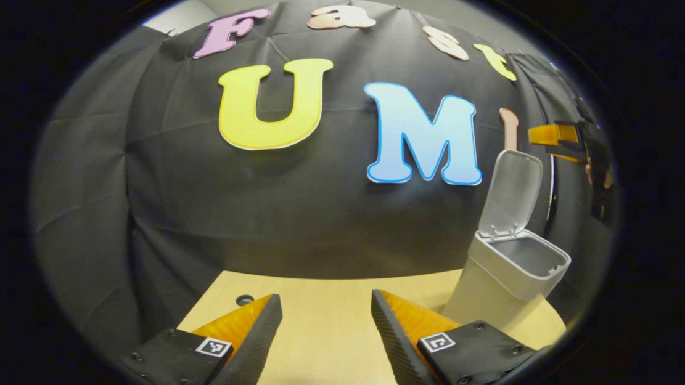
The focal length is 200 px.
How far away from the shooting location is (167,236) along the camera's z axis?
0.503 meters

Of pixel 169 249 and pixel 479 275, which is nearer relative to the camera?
pixel 479 275

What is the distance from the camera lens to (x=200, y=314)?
343 mm

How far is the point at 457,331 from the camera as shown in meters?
0.060

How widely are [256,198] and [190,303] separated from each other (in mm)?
663

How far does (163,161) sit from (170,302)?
753 millimetres

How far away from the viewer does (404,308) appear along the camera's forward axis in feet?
0.335

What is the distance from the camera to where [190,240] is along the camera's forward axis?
0.515m

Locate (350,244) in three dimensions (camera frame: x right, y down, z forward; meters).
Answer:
(0.025, 0.167, 0.547)

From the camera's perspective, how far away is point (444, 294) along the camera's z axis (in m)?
0.506

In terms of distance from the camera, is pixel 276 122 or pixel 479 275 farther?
pixel 276 122

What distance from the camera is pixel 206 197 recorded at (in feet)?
1.647

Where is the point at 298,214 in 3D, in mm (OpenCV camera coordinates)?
(-120, 67, 531)

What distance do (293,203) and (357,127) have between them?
295 mm

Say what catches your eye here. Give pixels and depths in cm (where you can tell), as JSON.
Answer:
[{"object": "wooden desktop", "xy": [322, 345], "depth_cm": 31.9}, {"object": "black cloth wall", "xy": [273, 204], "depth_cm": 52.3}, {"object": "garbage bin", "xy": [504, 281]}]

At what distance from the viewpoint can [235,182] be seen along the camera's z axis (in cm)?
50.5

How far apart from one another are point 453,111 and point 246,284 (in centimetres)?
93.4
